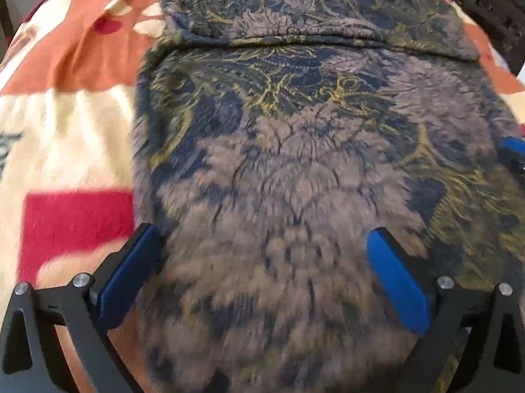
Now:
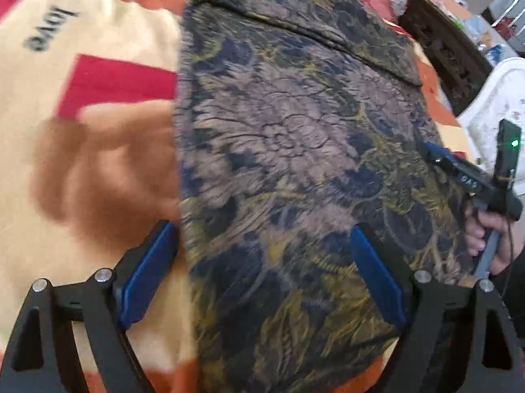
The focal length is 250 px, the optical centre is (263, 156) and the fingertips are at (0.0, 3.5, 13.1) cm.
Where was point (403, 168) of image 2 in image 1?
[489, 209]
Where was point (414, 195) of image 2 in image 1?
[503, 244]
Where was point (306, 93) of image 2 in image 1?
[335, 146]
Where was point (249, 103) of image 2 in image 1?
[240, 206]
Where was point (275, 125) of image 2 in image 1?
[286, 231]
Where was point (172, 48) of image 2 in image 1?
[126, 147]
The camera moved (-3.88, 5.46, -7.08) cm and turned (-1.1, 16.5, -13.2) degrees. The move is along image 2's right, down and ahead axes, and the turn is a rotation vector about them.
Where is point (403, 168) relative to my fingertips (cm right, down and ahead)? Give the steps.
Match in image 1: (489, 209)
Lens distortion: too large to triangulate
Estimated depth ~ 23.5 cm
Right of the camera ~ 14.8 cm
Down from the camera ~ 1.2 cm
Offset = (right, down, depth) - fingertips = (14.8, 1.2, 23.5) - (0.0, 3.5, 13.1) = (14.8, -2.3, 10.4) cm
If I closed now, would that point be between the fingertips? no
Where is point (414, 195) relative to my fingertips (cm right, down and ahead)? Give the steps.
Match in image 1: (503, 244)
Lens distortion: too large to triangulate
Estimated depth ~ 21.8 cm
Right of the camera ~ 15.3 cm
Down from the camera ~ 4.0 cm
Offset = (right, down, depth) - fingertips = (15.3, 4.0, 21.8) - (0.0, 3.5, 13.1) = (15.3, 0.5, 8.7) cm
If I closed now, would that point be between the fingertips? no
